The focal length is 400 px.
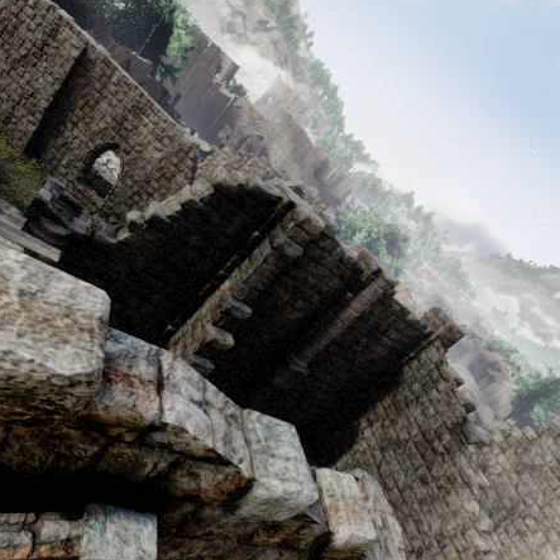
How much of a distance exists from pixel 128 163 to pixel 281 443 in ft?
67.2

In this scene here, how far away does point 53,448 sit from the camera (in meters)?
2.25

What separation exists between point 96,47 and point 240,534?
22.7 meters

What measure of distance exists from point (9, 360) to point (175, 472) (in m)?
1.35

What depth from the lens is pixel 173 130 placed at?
2020cm

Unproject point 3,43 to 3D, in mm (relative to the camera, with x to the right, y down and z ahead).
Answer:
(-13348, -11394, 20849)

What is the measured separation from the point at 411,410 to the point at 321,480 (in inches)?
518

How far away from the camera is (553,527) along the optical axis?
1449 centimetres

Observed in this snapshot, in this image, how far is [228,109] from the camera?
77.7m

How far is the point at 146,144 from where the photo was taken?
20.6 metres

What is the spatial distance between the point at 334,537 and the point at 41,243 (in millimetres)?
5493

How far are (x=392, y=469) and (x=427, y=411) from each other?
268 centimetres

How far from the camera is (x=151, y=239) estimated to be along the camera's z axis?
1187cm

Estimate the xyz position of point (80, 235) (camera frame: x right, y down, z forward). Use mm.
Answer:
(-5247, -1139, 11022)

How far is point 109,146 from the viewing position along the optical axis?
2108cm

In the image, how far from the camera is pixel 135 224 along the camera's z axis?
1154 centimetres

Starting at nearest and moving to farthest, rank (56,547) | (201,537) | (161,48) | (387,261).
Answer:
(56,547) → (201,537) → (161,48) → (387,261)

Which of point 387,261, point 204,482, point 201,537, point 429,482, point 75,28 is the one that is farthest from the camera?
point 387,261

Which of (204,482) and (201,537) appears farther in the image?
(201,537)

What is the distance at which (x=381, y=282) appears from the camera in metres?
14.2

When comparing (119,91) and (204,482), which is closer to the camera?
(204,482)

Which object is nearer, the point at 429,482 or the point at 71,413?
the point at 71,413

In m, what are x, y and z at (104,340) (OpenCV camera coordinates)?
(-0.96, 0.34, 2.26)
